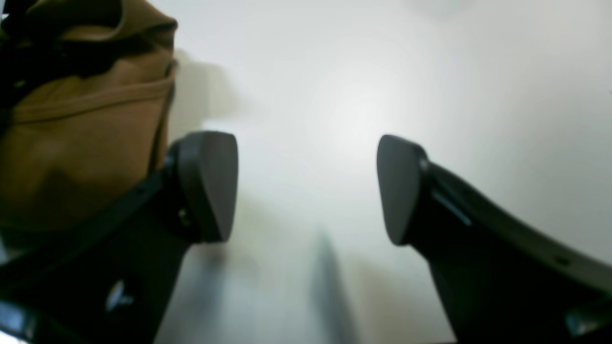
Judge whether point x=603, y=57 lies more than 9 cm away from the camera.
Yes.
Judge whether point x=325, y=100 lies more than 12 cm away from the camera.
Yes.
Judge whether point x=432, y=33 lies more than 8.7 cm away from the camera.
Yes.
Judge whether point x=595, y=323 lies more than 2 cm away from the camera.
Yes.
Judge whether point x=525, y=179 lies more than 10 cm away from the camera.
Yes.
